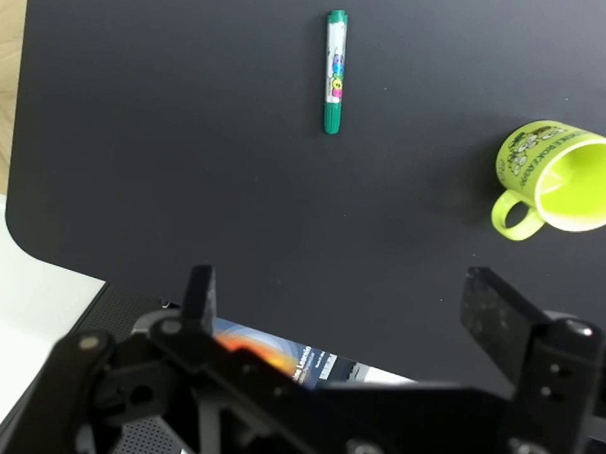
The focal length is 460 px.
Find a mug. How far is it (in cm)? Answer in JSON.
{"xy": [568, 180], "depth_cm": 48.5}
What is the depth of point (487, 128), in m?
0.49
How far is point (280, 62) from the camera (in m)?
0.48
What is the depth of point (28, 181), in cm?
56.1
